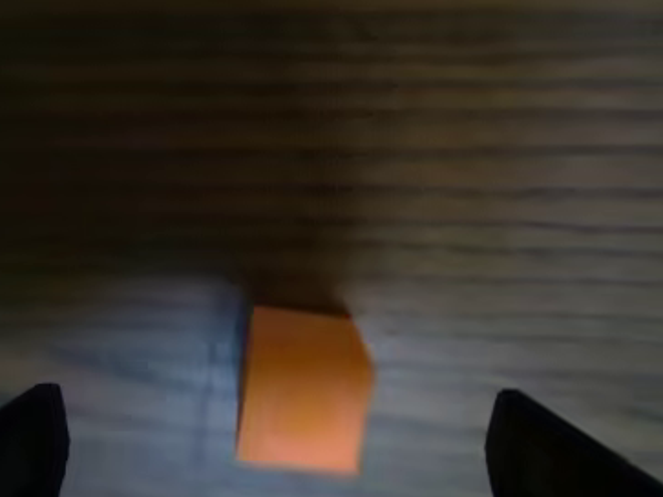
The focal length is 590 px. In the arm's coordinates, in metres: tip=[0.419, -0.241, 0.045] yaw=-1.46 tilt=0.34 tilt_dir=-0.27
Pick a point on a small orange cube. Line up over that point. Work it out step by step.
Small orange cube: at (305, 362)
Going straight down, the gripper lands at: (262, 354)
Offset right in the image ≈ 0.009 m
Offset up in the image ≈ -0.001 m
Image right, in the arm's axes = (cos(yaw), sin(yaw)) = (cos(-1.46), sin(-1.46)) = (0.111, -0.994)
Image up, in the arm's axes = (-sin(yaw), cos(yaw)) = (0.994, 0.111)
Move = offset right × image right + offset up × image up = 0.009 × (0.111, -0.994) + (-0.001) × (0.994, 0.111) = (0.000, -0.009) m
New position = tip + move = (0.419, -0.241) + (0.000, -0.009) = (0.419, -0.250) m
Distance to move = √(0.000² + (-0.009)²) = 0.009 m
Lined up already (within 0.02 m)? 0.009 < 0.02, so yes
